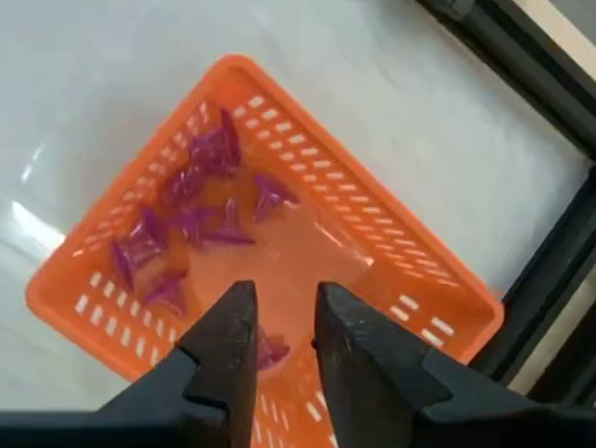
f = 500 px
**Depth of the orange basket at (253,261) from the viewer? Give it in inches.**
It's roughly 9 inches from the lens.

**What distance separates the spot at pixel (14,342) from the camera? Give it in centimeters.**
Looks like 22 centimeters.

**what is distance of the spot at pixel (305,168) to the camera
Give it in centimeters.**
About 21 centimeters.

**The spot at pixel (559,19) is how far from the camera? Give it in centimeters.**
Its depth is about 26 centimeters.

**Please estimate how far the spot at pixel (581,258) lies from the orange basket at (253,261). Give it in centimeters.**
I'd say 17 centimeters.

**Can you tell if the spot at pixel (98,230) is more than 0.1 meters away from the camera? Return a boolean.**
true

